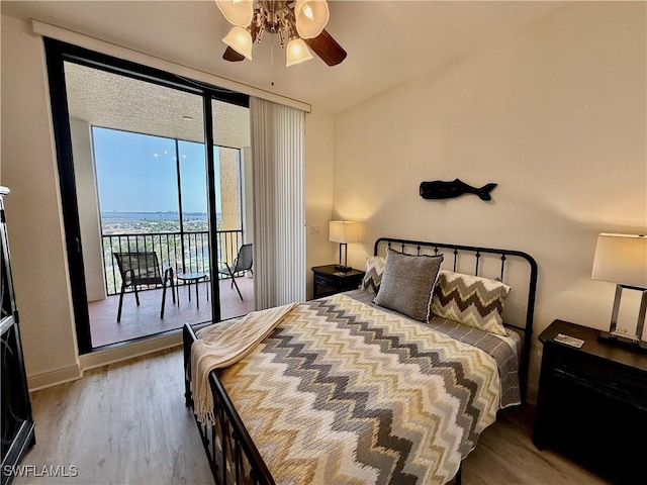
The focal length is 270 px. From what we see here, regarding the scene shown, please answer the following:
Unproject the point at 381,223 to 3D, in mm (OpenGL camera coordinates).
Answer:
(646, 208, -3021)

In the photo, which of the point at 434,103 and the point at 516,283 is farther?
the point at 434,103

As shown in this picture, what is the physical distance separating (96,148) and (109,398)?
11.0 ft

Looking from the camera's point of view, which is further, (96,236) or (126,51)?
(96,236)

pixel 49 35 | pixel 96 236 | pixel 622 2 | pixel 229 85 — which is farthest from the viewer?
pixel 96 236

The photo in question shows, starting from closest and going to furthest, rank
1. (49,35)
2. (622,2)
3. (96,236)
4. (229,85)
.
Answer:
(622,2), (49,35), (229,85), (96,236)

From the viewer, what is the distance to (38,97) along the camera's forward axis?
6.51ft

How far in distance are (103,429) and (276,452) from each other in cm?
158

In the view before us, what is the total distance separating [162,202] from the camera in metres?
4.27

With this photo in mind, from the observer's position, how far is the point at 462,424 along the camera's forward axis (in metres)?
1.27

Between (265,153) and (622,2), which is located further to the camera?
(265,153)

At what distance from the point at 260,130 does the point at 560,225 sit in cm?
276

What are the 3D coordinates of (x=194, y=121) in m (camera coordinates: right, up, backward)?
(-1.82, 1.71, -3.85)

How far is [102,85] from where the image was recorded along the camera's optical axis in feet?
9.44

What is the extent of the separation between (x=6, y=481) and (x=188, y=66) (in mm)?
2970

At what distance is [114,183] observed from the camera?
3889 millimetres

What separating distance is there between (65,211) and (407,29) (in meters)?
2.99

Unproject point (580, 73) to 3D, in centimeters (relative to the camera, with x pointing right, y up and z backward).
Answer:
(159, 105, -168)

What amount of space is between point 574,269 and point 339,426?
1817mm

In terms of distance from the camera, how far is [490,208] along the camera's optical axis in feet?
7.00

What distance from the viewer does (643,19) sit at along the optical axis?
1.48m

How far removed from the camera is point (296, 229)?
339cm

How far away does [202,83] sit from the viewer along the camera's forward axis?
8.63 ft
